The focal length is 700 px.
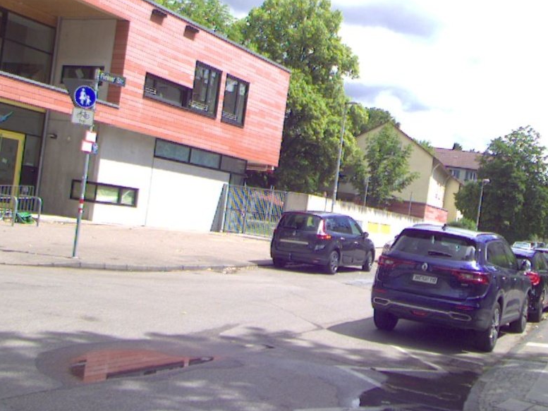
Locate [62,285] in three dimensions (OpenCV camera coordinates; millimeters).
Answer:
(-3229, 1204, 11070)

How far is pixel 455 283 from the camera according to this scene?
9.29 m

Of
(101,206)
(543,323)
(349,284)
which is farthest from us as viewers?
(101,206)

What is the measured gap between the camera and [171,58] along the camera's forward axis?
26.1 metres

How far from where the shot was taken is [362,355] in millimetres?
8381

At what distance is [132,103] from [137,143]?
169 cm

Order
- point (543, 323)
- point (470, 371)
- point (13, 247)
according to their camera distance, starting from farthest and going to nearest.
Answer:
point (13, 247), point (543, 323), point (470, 371)

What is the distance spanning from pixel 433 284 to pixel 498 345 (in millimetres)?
1749

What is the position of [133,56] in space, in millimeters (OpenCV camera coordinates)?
(-4708, -4854, 24490)

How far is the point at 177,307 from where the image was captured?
10.3 m

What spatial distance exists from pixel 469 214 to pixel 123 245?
55.8m

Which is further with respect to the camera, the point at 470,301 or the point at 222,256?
the point at 222,256

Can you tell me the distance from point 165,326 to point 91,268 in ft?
18.9

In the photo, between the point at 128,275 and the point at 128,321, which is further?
the point at 128,275

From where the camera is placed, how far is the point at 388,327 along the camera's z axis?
34.3 feet

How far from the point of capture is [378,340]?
9.65 m

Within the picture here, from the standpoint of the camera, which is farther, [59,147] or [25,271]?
[59,147]

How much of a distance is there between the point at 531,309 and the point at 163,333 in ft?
24.2

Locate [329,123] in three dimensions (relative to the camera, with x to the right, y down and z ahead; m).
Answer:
(4.60, -6.42, 57.29)

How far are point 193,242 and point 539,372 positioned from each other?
15186 mm

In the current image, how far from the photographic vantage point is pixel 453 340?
10.3 m

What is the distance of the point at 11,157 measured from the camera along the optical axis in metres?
27.0

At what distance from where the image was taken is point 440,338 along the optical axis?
10.5 meters
